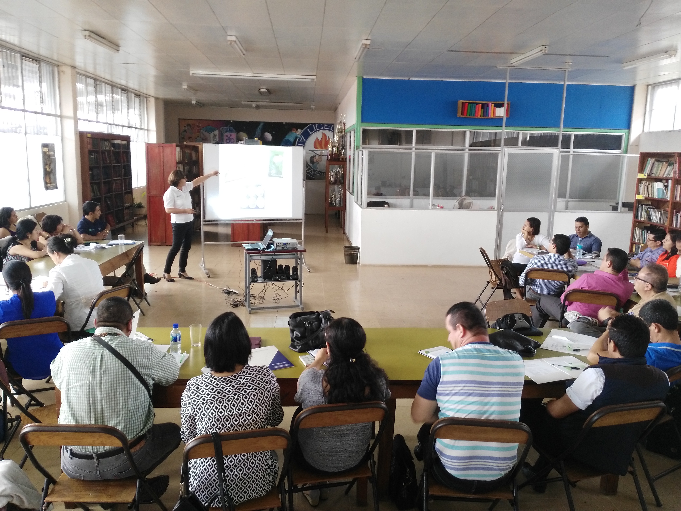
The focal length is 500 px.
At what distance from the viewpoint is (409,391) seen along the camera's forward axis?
2.54m

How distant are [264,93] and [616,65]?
705cm

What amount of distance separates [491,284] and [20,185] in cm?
704

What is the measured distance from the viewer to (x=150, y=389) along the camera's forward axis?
230 cm

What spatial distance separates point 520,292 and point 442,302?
1.15 metres

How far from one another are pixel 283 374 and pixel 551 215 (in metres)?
6.85

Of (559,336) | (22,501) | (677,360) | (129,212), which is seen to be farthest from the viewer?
(129,212)

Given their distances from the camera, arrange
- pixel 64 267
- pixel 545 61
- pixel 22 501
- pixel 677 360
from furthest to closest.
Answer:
pixel 545 61 → pixel 64 267 → pixel 677 360 → pixel 22 501

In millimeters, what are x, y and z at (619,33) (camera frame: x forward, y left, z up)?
(5641, -3130, 2484)

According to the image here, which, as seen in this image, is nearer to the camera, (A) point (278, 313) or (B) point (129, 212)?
(A) point (278, 313)

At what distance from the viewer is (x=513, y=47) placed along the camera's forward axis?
254 inches

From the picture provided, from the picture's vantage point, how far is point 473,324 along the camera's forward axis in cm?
219

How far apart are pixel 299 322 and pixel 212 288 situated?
4166mm

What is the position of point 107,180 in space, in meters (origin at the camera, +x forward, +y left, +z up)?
(10.66, 4.94, 1.59)

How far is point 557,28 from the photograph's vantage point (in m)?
5.50

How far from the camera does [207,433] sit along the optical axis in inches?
76.2

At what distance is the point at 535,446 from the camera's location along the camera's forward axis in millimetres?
2482

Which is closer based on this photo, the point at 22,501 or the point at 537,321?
the point at 22,501

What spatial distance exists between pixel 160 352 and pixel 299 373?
68 cm

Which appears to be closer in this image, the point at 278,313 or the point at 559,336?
the point at 559,336

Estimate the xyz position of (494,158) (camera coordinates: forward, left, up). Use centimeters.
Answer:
(816, -250, 157)

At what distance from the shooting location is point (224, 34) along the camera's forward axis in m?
6.11

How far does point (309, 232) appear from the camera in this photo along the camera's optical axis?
39.8 ft
